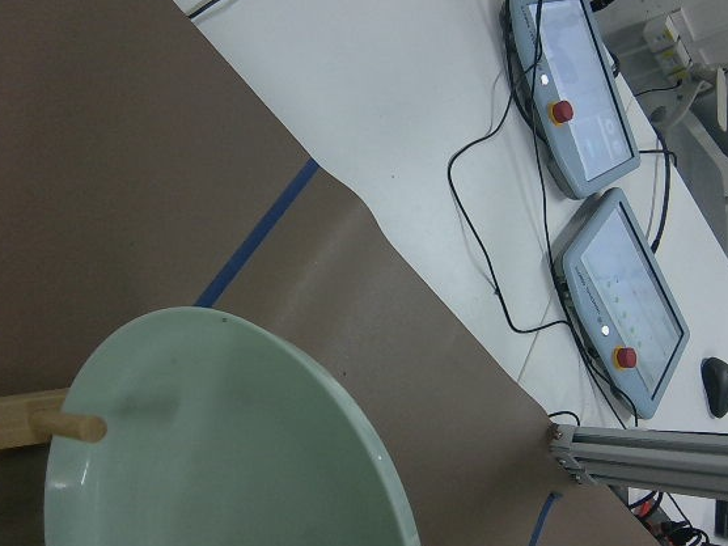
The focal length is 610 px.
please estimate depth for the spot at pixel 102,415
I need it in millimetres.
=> Roughly 259 millimetres.
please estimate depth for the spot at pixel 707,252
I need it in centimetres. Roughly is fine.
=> Roughly 114 centimetres.
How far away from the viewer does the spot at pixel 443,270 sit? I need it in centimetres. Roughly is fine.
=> Roughly 69 centimetres.
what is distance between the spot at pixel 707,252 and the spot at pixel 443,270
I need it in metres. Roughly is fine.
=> Roughly 0.72 metres.
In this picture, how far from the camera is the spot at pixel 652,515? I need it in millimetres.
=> Roughly 860 millimetres.
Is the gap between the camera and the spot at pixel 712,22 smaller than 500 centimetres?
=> Yes.
